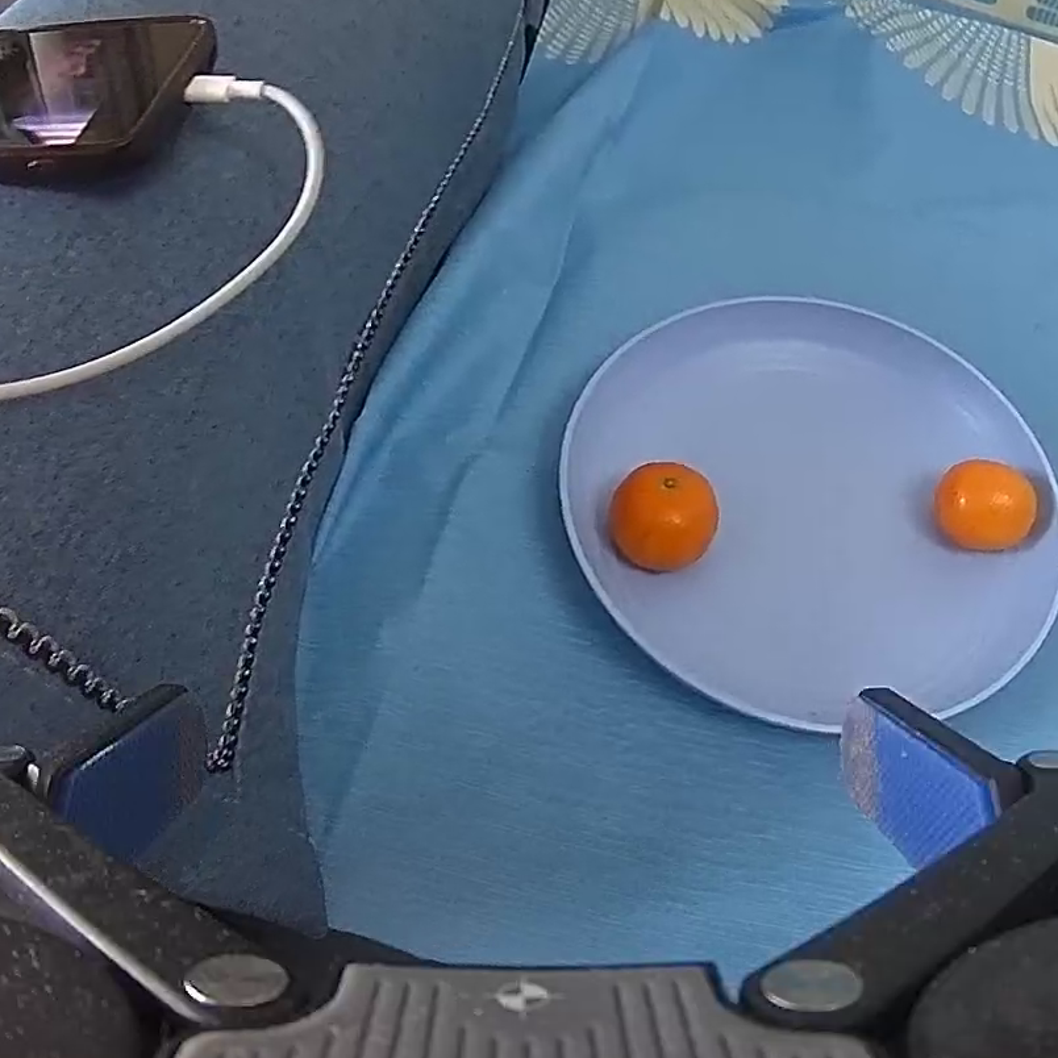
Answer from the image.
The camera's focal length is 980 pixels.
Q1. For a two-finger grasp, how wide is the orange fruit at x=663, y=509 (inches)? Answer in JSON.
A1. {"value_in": 1.5}

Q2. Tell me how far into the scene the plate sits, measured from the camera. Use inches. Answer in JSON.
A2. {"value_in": 15.1}

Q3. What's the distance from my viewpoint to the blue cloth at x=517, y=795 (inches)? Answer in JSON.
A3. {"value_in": 11.7}

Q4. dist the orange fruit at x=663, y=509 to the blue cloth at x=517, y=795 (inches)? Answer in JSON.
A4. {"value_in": 4.2}

